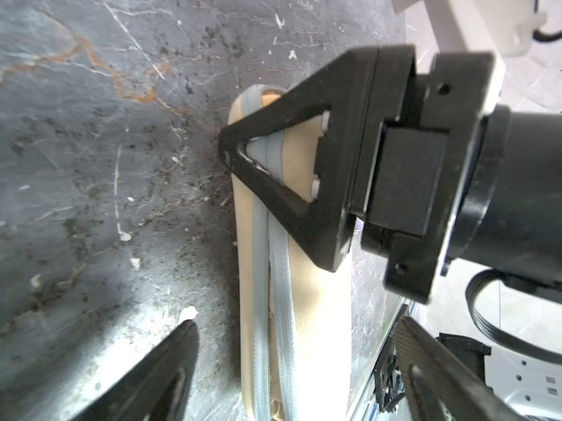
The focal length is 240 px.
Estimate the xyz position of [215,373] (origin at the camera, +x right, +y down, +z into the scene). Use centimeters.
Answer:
(-3.7, 8.7, 14.2)

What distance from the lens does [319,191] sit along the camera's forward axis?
89 millimetres

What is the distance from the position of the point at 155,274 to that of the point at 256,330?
0.057 m

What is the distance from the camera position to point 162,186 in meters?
0.118

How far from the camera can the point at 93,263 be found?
0.099 meters

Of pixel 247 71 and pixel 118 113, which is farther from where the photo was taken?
pixel 247 71

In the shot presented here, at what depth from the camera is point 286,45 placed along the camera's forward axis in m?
0.192

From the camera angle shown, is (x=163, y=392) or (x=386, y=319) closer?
(x=163, y=392)

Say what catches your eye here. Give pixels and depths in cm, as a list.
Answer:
- zip edging (277,254): 11.6 cm

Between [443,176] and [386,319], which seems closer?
[443,176]

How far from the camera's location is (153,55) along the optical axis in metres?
0.114

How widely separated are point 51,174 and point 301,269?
10.4 cm

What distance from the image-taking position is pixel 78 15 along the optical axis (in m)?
0.094

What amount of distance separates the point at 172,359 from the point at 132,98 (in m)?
0.101

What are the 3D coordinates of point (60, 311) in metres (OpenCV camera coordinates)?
(-0.079, 0.034, 0.092)

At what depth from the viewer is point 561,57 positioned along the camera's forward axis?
43.0 cm

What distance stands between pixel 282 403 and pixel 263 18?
232 millimetres

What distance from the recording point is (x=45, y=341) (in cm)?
9.0
